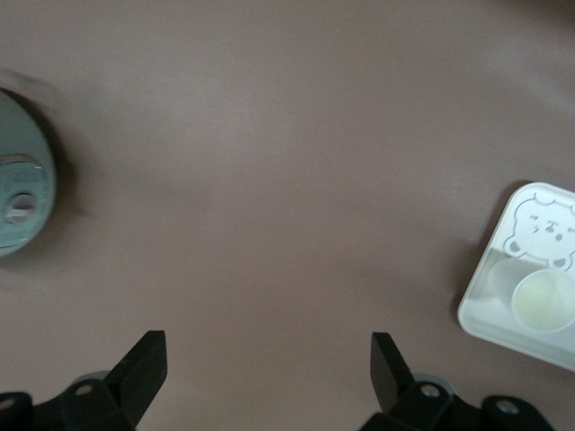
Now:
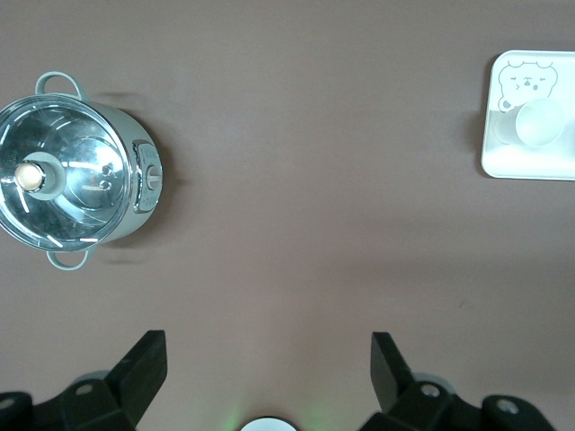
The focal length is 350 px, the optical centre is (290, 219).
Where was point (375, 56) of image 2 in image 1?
[366, 132]
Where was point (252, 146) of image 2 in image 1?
[177, 197]
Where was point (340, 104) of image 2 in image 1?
[301, 179]
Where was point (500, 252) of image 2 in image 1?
hidden
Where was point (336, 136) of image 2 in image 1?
[285, 218]
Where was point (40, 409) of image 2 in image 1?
on the gripper
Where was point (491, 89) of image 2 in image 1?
[502, 222]
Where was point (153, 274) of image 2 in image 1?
[21, 308]
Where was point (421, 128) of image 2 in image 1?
[396, 242]
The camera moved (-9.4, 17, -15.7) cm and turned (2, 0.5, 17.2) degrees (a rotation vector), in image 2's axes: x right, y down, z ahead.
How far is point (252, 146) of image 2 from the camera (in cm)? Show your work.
Same point in image 1: (177, 197)
Lens distortion: small
Corrected for the turn = (177, 197) rotated by (-2, -0.5, -17.2) degrees = (174, 244)
Shift in y = 244 - 146 = 98 px
Pixels from centre = 244 - 219 = 25 px
Depth = (focal length · move down - pixels from centre · move ahead) / shift = (350 · 17 - 25 · (-15.7)) / 98 = (5950 - (-392.5)) / 98 = 6342.5 / 98 = 64.7 cm
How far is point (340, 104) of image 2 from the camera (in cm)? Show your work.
Same point in image 1: (301, 179)
Lens distortion: small
Corrected for the turn = (301, 179) rotated by (-2, -0.5, -17.2) degrees = (287, 190)
Shift in y = 190 - 104 = 86 px
Pixels from centre = 190 - 219 = -29 px
Depth = (focal length · move down - pixels from centre · move ahead) / shift = (350 · 17 - (-29) · (-15.7)) / 86 = (5950 - 455.3) / 86 = 5494.7 / 86 = 63.9 cm
